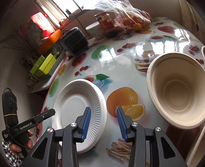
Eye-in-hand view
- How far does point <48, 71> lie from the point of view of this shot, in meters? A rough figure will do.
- It's roughly 0.48 m from the lens.
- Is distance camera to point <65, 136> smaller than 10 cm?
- yes
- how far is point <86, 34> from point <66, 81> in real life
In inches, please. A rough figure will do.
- ~20 in
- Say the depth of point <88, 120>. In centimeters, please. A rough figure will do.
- It's 9 cm away.
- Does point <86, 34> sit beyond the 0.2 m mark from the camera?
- yes
